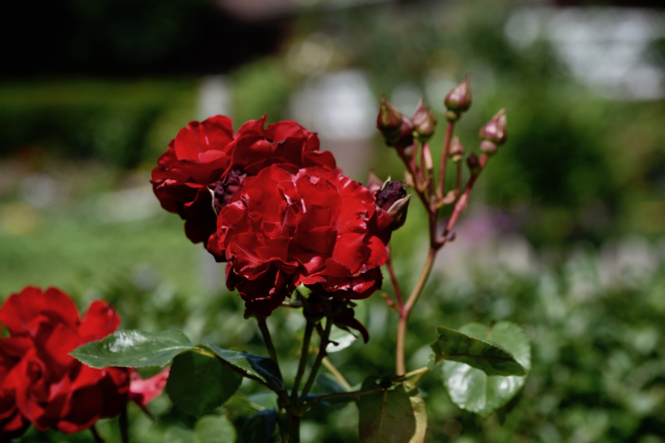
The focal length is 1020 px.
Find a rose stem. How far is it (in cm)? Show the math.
Location: (431, 262)
Opposite edges: (397, 374), (482, 155)
Apparent size = √((482 − 397)² + (374 − 155)²) = 235 px
Physical size ≈ 13.5 cm
Distance from the camera = focal length × physical size ÷ apparent size = 1020 × 13.5 ÷ 235 = 58.6 cm
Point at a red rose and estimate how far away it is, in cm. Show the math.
Location: (221, 156)
Opposite edges: (156, 195), (307, 130)
Apparent size = √((307 − 156)² + (195 − 130)²) = 164 px
Physical size ≈ 8.3 cm
Distance from the camera = focal length × physical size ÷ apparent size = 1020 × 8.3 ÷ 164 = 51.6 cm
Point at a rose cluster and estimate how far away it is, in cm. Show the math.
Location: (277, 211)
Opposite edges: (161, 155), (383, 263)
Apparent size = √((383 − 161)² + (263 − 155)²) = 247 px
Physical size ≈ 11.8 cm
Distance from the camera = focal length × physical size ÷ apparent size = 1020 × 11.8 ÷ 247 = 48.7 cm
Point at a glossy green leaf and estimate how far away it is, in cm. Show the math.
Location: (133, 349)
Opposite edges: (71, 354), (191, 343)
Apparent size = √((191 − 71)² + (354 − 343)²) = 121 px
Physical size ≈ 6.0 cm
Distance from the camera = focal length × physical size ÷ apparent size = 1020 × 6.0 ÷ 121 = 50.6 cm
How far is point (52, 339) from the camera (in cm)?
56.7
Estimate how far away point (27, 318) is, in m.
0.578
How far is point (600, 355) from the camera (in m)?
0.876
